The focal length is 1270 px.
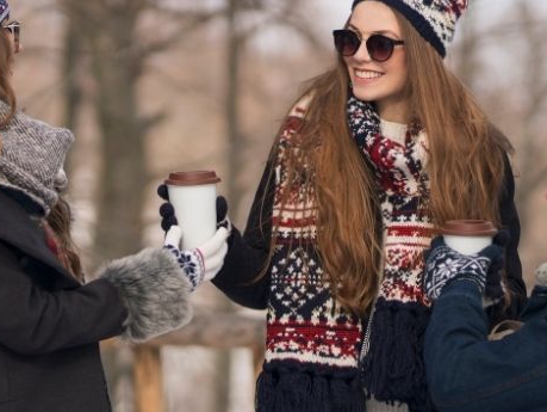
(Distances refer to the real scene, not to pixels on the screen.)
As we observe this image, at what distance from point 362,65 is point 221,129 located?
1453 cm

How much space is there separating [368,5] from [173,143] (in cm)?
1362

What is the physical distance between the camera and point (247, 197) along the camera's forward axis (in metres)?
16.5

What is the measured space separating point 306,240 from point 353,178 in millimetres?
155

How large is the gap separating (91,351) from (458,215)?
750 millimetres

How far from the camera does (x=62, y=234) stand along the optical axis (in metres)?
2.47

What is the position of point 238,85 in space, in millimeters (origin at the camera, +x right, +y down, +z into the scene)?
(-397, -1385, 14557)

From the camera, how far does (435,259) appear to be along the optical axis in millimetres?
2320

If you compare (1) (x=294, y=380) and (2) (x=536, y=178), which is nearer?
(1) (x=294, y=380)

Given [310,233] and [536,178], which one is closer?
[310,233]

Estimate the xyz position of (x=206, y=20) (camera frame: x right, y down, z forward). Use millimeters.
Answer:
(-480, -1329, 9095)

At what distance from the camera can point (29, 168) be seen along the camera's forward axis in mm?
2253

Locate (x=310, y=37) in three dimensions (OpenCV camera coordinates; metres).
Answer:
(0.27, -1.23, 9.25)

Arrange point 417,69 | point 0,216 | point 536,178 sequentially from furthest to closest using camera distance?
point 536,178
point 417,69
point 0,216

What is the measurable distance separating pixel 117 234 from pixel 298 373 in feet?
24.1

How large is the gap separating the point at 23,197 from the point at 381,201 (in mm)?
740

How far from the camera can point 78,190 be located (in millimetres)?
14463

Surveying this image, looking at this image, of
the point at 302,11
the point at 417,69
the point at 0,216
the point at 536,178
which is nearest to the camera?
the point at 0,216

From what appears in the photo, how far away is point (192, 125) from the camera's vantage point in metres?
19.3

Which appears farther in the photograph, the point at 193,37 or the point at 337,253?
the point at 193,37

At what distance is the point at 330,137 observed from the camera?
257 cm

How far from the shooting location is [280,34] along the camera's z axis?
34.5ft

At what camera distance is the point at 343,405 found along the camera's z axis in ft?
8.00
